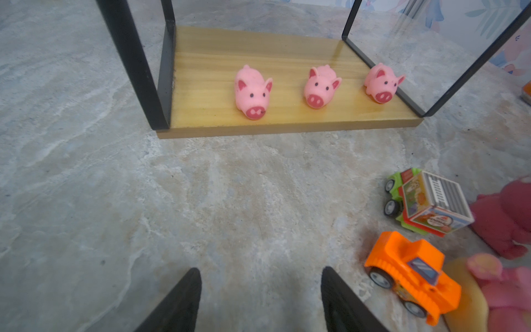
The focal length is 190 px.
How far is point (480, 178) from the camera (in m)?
0.19
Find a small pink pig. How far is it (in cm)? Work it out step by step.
Location: (251, 88)
Edges: (247, 117), (255, 69)
Apparent size = √((255 − 247)² + (117 − 69)²) = 49 px
Physical size ≈ 4.2 cm
Depth = focal length × physical size / apparent size = 190 × 4.2 / 49 = 16.3 cm
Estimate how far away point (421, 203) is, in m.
0.12
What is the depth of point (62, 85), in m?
0.18
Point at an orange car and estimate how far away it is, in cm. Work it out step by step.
Location: (402, 264)
Edges: (398, 295), (437, 249)
Apparent size = √((437 − 398)² + (295 − 249)²) = 60 px
Physical size ≈ 3.4 cm
Depth = focal length × physical size / apparent size = 190 × 3.4 / 60 = 10.8 cm
